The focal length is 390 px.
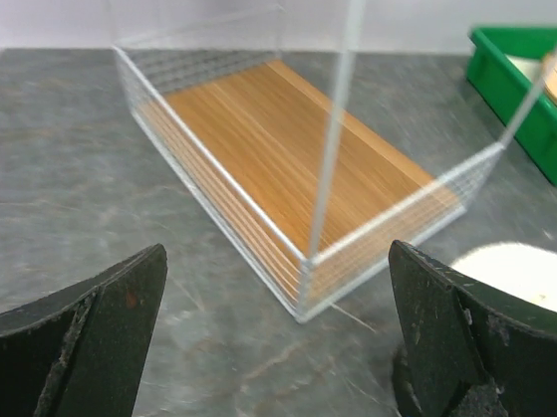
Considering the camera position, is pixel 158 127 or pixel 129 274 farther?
pixel 158 127

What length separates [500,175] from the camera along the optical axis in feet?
1.319

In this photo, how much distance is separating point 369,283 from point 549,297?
13.5 centimetres

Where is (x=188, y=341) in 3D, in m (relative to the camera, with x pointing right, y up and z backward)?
(-0.063, -0.093, -0.273)

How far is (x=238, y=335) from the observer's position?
278 millimetres

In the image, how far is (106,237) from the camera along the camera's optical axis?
0.325 m

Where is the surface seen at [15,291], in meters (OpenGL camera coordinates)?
(-0.196, -0.062, -0.290)

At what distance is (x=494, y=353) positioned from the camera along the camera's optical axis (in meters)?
0.076

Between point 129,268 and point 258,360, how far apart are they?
178 mm

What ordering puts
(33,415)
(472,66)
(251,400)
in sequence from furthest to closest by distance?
1. (472,66)
2. (251,400)
3. (33,415)

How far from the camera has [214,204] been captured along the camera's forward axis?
0.348 metres

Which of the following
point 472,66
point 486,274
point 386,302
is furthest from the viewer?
point 472,66

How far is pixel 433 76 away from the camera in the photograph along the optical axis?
0.523 m

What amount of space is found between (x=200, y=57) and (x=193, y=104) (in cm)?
12.7

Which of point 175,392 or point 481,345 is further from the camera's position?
point 175,392

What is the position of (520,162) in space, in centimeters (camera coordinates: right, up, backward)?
(26.2, 5.0, -41.7)

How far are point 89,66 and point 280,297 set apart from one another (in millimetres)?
396

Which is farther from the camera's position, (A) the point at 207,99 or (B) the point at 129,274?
(A) the point at 207,99

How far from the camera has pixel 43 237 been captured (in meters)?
0.322

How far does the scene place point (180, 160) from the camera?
0.378 metres

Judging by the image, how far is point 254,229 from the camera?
321 millimetres

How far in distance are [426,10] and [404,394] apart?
51.7cm

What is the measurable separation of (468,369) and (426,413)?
34mm
